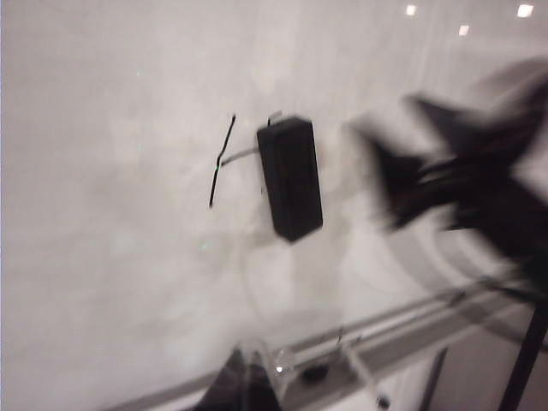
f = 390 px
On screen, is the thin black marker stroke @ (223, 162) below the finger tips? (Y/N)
N
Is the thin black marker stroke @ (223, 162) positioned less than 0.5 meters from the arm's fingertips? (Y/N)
Y
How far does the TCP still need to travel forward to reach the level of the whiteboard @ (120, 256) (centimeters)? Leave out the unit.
20.7
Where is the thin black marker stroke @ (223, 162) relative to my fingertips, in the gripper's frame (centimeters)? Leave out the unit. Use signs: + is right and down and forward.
[-4.8, 6.0, 27.1]
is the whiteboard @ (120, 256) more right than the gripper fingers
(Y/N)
N
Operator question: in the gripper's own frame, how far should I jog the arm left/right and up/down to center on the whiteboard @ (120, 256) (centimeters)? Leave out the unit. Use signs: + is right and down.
[-13.1, 12.1]
